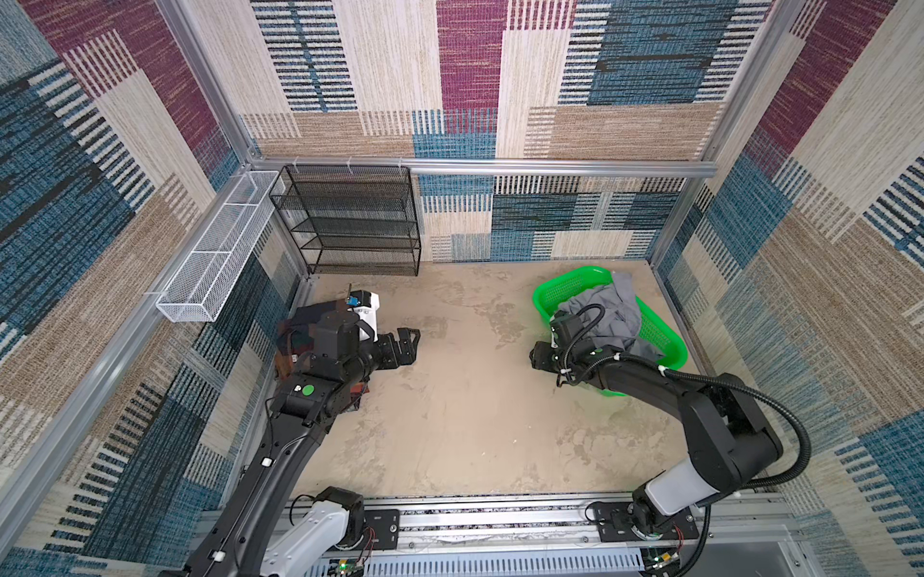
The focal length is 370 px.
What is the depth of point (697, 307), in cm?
106.1
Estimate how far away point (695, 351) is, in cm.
106.6
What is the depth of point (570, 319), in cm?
73.6
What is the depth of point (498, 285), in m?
1.184
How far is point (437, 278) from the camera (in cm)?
120.3
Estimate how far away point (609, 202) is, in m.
1.109
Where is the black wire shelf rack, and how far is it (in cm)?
(375, 231), 116.8 cm
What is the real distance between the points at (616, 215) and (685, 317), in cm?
38.0
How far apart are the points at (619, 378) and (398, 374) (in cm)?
57.4
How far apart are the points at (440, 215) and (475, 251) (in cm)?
18.1
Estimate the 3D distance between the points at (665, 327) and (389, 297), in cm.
79.9
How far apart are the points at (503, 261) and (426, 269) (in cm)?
27.0
